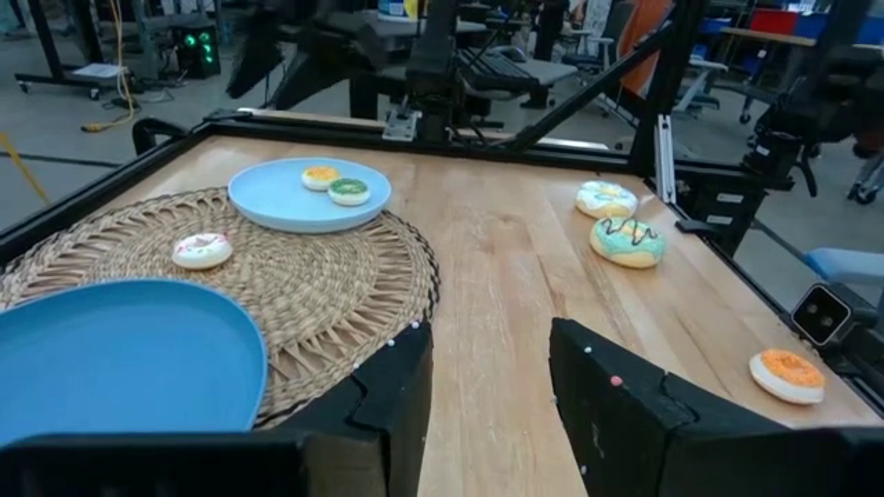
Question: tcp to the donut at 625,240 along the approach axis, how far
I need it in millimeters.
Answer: 368mm.

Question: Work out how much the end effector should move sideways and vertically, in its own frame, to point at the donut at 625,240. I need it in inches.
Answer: 7in right / 4in down.

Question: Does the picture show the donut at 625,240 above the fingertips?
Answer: Yes.

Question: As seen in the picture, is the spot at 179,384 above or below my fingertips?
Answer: Below.

